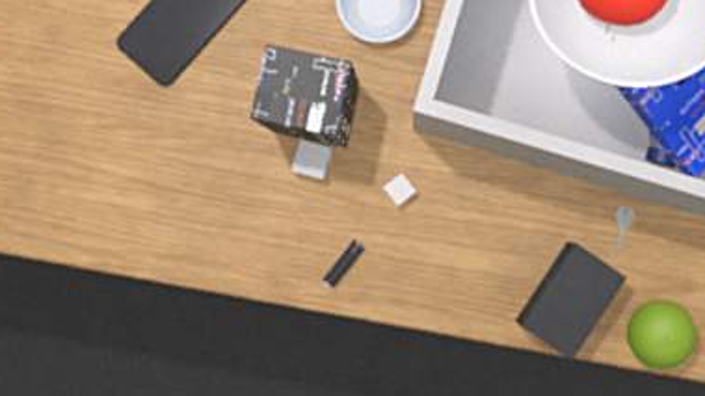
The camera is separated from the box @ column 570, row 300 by 111.3cm.
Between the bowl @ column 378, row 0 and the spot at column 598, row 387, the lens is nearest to the bowl @ column 378, row 0.
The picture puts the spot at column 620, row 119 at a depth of 117.1cm.
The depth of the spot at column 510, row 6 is 117.8cm.
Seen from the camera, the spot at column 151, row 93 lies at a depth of 119.7cm.
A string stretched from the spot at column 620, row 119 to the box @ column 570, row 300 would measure 19.3cm.
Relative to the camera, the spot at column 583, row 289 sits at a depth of 111.3cm.
